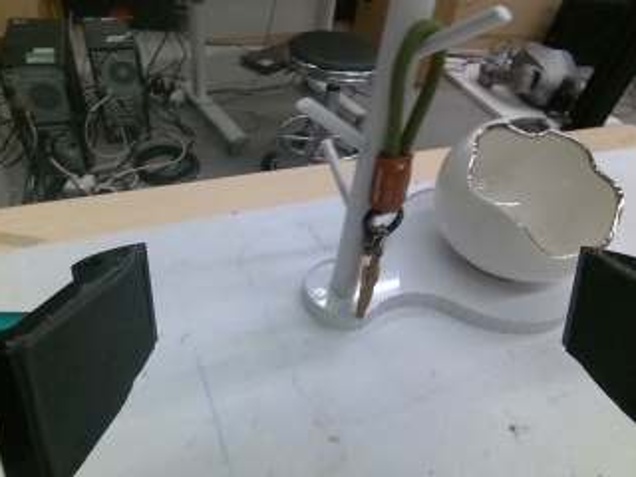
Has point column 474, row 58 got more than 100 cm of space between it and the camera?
Yes.
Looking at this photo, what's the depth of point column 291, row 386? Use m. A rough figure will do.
Approx. 0.27 m.
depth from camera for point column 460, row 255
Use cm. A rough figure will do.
Approx. 36 cm.
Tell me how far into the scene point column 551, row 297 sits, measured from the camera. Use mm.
Approx. 342 mm.
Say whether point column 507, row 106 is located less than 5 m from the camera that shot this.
Yes.
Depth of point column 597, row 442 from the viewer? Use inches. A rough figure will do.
Approx. 11 in.
